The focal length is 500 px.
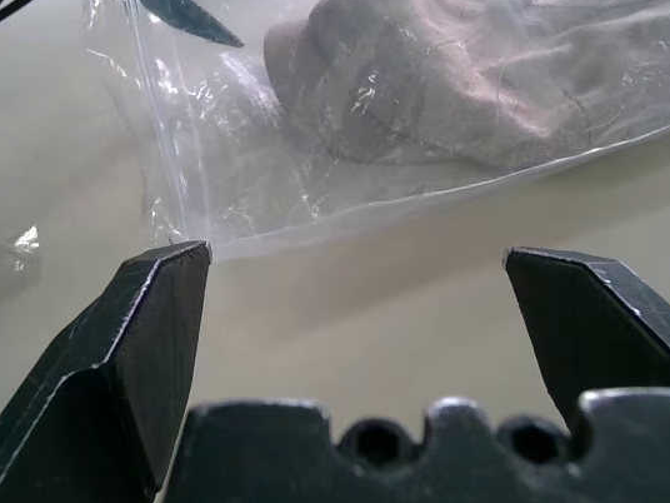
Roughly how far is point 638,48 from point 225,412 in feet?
0.698

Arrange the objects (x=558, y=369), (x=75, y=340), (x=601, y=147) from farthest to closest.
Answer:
(x=601, y=147)
(x=558, y=369)
(x=75, y=340)

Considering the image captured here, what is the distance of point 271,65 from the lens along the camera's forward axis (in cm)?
22.0

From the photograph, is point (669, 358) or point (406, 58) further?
point (406, 58)

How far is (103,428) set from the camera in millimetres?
60

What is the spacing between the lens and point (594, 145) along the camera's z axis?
0.604ft

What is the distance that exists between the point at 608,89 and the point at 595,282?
0.149 metres

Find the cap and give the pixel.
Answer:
(454, 63)

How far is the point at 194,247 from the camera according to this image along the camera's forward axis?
0.301 feet

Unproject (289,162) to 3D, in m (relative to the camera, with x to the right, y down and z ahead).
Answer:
(-0.020, -0.039, 0.215)

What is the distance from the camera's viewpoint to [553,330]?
8.4 cm

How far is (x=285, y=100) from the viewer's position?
221mm

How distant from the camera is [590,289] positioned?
73 mm

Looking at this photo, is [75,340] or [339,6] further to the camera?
[339,6]

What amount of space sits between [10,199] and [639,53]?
30.5 centimetres

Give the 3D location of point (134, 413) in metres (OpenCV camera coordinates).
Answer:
(-0.025, 0.020, 0.061)

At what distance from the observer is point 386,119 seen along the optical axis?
196 mm

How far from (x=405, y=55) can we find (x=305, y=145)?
0.185 feet
